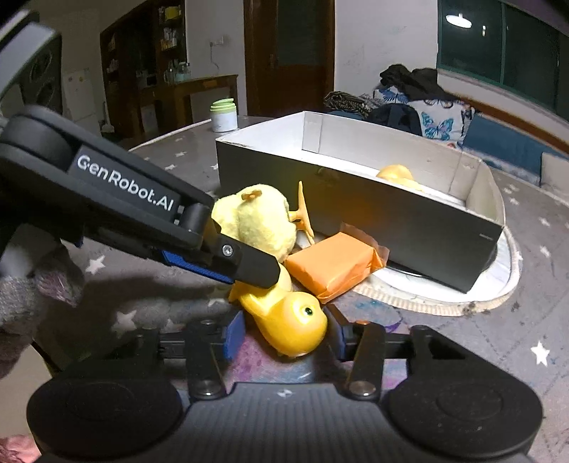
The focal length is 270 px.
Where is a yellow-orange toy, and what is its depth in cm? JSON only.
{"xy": [291, 320], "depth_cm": 12.9}
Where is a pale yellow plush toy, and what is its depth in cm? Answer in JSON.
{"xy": [255, 216], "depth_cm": 18.8}
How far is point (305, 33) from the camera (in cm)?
175.6
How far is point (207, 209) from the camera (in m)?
0.086
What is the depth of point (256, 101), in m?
2.230
